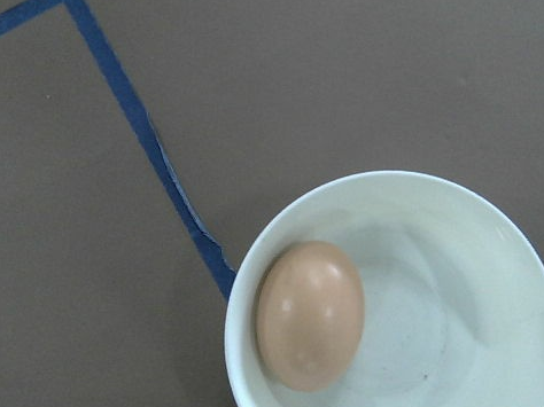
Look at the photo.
1. I'd like to know the distance between pixel x=371, y=5 and pixel x=541, y=101. I need it in inches.
3.7 in
2. I'd like to know the distance between pixel x=432, y=89 and pixel x=483, y=225. I need it in inches.
2.9 in
3. I'd like to know the distance between pixel x=170, y=167 and pixel x=491, y=186. I need it in inches.
5.9 in
4. Guess how far pixel x=541, y=101 is from the lens. I need it in inches.
9.7 in
